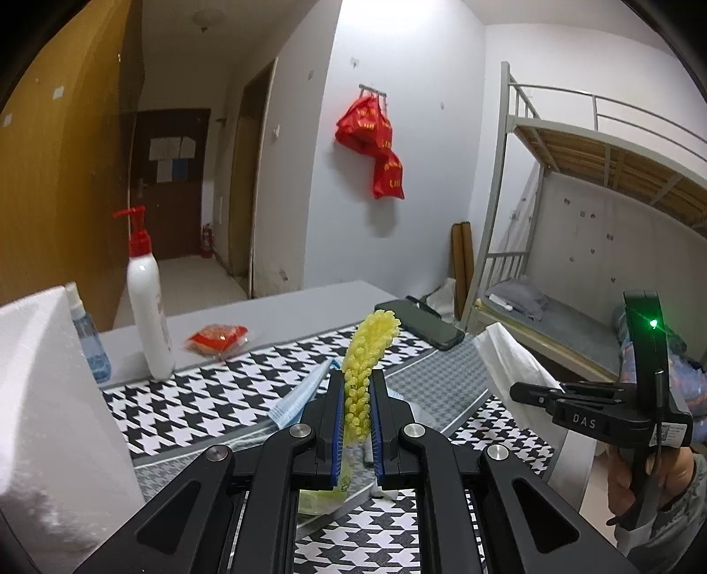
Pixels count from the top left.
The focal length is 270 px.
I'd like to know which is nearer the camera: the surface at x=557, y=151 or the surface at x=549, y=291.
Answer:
the surface at x=557, y=151
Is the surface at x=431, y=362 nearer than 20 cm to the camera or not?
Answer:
no
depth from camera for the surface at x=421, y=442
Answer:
about 7.0 cm
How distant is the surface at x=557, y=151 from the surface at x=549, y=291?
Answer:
about 111.1 cm
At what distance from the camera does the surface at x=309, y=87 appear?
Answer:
about 111.6 cm
